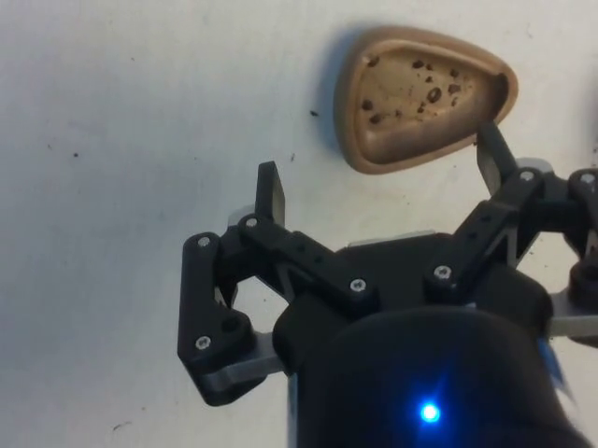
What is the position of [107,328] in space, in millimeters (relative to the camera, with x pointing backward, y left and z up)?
(-374, 126, -61)

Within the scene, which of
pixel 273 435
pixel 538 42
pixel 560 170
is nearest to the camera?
pixel 538 42

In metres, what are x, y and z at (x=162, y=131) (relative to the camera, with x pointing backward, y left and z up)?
(-0.304, 0.074, 0.055)

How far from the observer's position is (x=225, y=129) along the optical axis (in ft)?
1.01

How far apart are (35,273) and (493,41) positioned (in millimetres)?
292

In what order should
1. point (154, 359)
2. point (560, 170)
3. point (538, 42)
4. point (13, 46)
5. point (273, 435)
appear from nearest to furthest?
1. point (13, 46)
2. point (538, 42)
3. point (560, 170)
4. point (154, 359)
5. point (273, 435)

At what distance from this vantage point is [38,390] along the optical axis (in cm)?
39.7

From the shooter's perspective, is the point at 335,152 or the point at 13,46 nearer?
the point at 13,46

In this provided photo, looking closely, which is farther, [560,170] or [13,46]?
[560,170]

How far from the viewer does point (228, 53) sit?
0.936 feet

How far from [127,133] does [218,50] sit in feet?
0.22

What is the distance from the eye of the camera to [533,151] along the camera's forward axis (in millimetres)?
339

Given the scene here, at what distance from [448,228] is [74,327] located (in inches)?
9.81

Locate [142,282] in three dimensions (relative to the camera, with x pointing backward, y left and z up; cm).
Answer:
(-35.7, 9.9, -3.0)

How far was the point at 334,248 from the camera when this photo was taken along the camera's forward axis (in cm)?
36.1

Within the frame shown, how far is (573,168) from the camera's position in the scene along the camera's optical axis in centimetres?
34.9

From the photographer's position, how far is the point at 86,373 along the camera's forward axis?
39.4 cm

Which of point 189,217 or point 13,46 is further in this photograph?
point 189,217

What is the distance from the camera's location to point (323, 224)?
0.35 m

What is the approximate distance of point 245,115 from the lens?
30.4cm

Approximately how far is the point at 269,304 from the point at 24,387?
0.18m

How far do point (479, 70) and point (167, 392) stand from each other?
29.9 cm

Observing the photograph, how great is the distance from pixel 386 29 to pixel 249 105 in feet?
0.26
